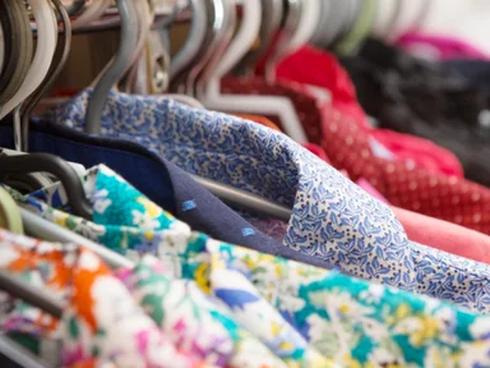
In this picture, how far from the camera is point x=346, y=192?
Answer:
705 mm
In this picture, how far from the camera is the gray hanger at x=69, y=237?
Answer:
612 mm
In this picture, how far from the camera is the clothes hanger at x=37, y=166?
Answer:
657 mm
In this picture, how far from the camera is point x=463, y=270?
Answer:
692 mm
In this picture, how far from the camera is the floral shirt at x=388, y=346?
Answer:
595 mm
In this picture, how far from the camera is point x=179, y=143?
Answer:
799 mm
